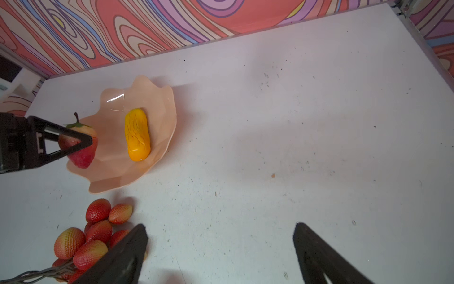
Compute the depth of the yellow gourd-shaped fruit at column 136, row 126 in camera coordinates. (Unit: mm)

347

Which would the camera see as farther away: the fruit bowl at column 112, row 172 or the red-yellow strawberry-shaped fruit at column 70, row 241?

fruit bowl

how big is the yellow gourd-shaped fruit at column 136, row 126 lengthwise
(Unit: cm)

11.7

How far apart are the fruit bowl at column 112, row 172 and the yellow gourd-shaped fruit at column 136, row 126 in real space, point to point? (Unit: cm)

10.2

